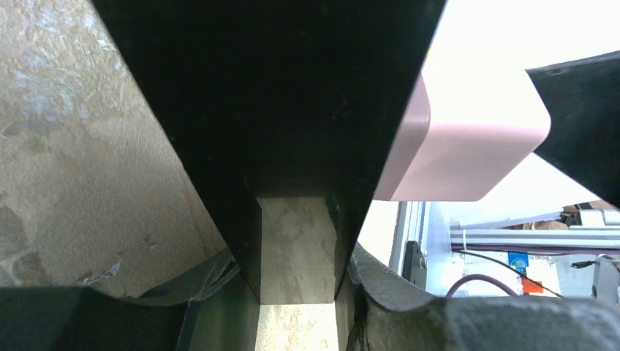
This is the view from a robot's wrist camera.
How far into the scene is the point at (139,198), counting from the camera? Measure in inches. Around 4.2 inches
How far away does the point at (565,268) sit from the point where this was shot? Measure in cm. Around 61.8 centimetres
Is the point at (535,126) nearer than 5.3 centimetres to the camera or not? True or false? False
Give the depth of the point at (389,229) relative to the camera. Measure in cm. Around 33.7 centimetres
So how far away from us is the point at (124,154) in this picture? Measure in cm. Around 10.2 centimetres
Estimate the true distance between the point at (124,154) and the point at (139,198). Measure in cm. Around 1.5 centimetres
